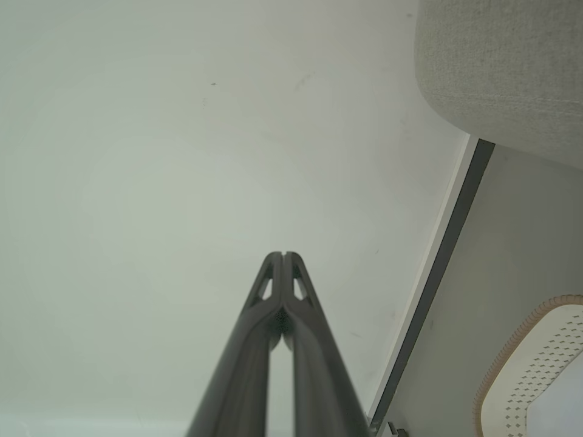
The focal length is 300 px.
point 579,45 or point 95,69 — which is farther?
point 95,69

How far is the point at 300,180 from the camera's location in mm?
655

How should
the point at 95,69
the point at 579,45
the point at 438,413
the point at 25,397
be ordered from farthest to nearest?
the point at 25,397, the point at 438,413, the point at 95,69, the point at 579,45

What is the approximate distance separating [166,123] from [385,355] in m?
0.876

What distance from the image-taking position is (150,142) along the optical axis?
598mm

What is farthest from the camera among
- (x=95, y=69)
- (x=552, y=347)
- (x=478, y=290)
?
(x=478, y=290)

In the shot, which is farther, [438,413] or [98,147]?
[438,413]

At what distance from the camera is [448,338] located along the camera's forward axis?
0.741 metres

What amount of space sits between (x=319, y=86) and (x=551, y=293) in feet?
1.816

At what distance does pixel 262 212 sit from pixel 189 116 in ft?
0.798

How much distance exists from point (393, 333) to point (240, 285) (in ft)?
1.573

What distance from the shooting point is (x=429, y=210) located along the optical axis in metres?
0.714

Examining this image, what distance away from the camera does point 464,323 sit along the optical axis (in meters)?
0.688

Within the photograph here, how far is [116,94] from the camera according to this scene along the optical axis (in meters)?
0.559

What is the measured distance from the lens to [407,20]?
553 millimetres

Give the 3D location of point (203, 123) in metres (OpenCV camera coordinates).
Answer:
(-0.173, -0.186, 0.592)

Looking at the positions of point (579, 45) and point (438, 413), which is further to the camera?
point (438, 413)

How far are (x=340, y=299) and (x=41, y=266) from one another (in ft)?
2.462

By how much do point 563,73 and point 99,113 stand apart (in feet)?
2.187

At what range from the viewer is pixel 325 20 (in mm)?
542

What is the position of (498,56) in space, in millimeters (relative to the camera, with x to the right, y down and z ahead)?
(150, -118, 220)

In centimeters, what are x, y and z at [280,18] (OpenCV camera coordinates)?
(-2.0, -34.7, 53.5)

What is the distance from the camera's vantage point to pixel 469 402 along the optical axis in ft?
2.083
